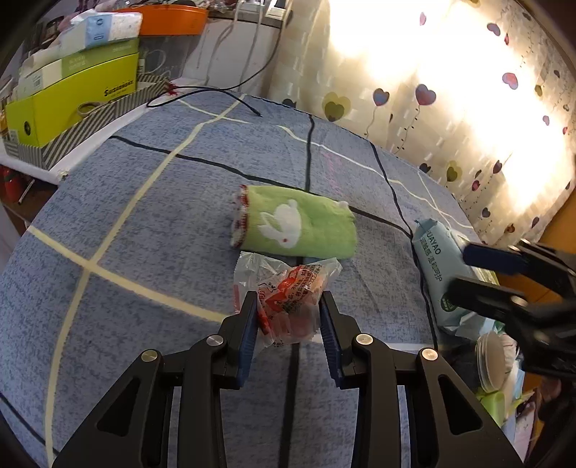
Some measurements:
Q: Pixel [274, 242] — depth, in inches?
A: That's 6.8 in.
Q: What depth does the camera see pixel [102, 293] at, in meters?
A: It's about 0.112 m away.
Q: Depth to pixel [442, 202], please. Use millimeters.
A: 461 mm from the camera.
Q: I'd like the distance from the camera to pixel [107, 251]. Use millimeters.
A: Close to 130 mm.
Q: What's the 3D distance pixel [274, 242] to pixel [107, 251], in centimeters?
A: My estimate is 13.7 cm.
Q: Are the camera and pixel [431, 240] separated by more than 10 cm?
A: Yes
